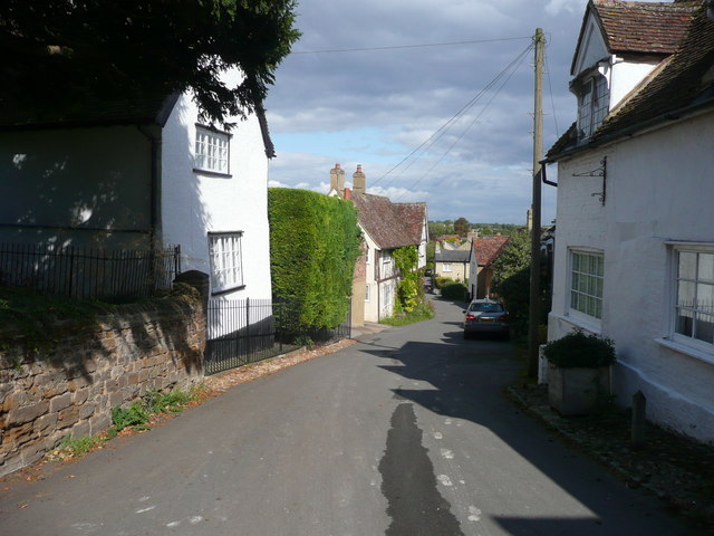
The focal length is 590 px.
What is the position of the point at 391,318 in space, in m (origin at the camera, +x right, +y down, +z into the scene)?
(2.16, 3.22, 37.53)

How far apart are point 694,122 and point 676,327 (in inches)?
109

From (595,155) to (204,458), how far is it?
8264 millimetres

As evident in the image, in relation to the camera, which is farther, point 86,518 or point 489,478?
point 489,478

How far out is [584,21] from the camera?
12148mm

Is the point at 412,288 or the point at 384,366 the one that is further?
the point at 412,288

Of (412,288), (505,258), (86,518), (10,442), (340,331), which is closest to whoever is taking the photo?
(86,518)

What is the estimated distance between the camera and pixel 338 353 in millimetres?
20531

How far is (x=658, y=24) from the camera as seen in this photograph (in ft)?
37.1

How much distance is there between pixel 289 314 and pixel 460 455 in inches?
497

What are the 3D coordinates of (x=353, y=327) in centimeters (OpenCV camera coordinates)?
(-21, 315, 3122)

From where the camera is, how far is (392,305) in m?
40.2

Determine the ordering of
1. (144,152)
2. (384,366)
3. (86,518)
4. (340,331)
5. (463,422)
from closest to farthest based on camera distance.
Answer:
(86,518), (463,422), (144,152), (384,366), (340,331)

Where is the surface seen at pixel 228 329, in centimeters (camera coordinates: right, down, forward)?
(-352, 169, 1614)

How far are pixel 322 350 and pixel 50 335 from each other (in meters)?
14.2

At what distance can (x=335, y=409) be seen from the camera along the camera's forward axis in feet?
34.6

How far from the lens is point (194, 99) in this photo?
448 inches

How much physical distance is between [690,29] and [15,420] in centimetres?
1244

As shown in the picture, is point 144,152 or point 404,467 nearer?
point 404,467

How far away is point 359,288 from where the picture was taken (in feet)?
109

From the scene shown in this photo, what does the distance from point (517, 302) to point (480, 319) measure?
3.58m

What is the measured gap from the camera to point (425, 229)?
57219 millimetres

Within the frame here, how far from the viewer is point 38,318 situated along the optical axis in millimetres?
7223
